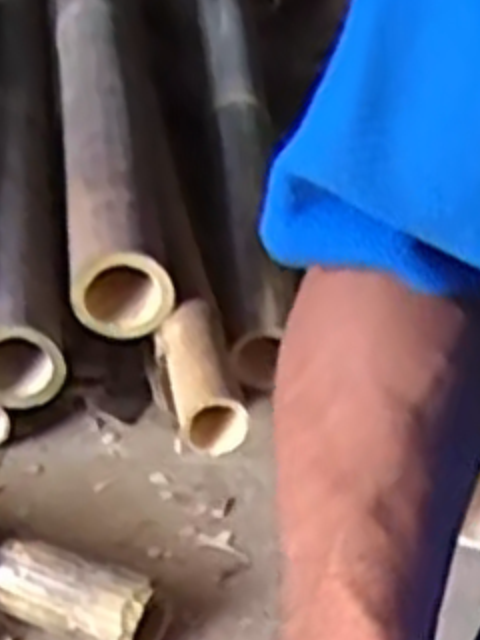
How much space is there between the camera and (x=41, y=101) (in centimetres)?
115.7

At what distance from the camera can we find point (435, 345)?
15.71 inches

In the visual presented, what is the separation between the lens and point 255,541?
2.866 ft

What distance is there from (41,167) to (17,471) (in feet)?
0.93

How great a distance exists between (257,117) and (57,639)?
1.781 feet

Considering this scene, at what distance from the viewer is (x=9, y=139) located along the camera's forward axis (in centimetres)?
106.7

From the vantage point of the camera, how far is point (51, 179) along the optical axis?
1.08 m

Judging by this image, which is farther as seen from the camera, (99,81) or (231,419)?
(99,81)

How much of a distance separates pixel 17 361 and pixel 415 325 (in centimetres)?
54.6

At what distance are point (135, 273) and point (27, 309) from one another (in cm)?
8.3

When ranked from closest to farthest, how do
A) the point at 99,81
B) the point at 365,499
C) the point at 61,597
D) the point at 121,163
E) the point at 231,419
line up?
the point at 365,499, the point at 61,597, the point at 231,419, the point at 121,163, the point at 99,81

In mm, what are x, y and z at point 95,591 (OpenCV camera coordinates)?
(-90, 168, 763)

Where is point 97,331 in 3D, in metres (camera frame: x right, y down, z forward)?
(-0.106, 0.009, 0.926)

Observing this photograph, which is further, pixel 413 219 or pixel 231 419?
pixel 231 419

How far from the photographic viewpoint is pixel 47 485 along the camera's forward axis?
2.993 feet

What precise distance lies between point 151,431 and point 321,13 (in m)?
0.80

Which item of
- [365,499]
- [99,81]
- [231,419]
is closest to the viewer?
[365,499]

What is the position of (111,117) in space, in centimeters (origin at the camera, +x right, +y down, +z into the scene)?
(-10.4, -16.2, 103.6)

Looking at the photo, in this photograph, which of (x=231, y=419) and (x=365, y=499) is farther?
(x=231, y=419)

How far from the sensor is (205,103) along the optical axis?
118.9 cm

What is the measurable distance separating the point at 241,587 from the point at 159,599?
0.245 feet

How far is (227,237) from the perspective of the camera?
3.450 ft

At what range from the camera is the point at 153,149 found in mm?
1053
